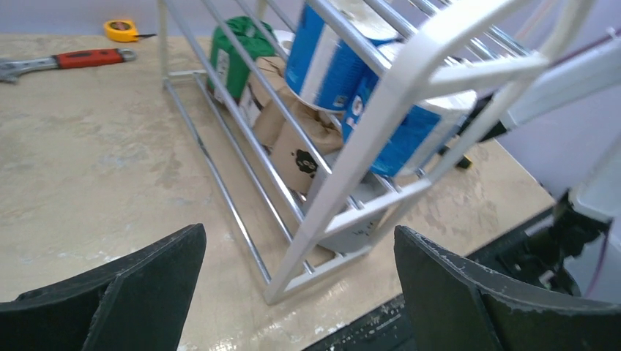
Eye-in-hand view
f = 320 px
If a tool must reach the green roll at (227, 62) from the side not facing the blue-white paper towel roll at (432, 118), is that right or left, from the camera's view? left
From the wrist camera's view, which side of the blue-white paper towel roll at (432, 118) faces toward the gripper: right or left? left
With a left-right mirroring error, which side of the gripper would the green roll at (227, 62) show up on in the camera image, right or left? right
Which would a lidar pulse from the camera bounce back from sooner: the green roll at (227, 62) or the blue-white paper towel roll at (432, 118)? the blue-white paper towel roll
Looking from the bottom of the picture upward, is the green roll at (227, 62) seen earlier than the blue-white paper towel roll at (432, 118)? no
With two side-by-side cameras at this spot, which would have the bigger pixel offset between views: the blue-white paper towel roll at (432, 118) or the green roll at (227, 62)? the blue-white paper towel roll
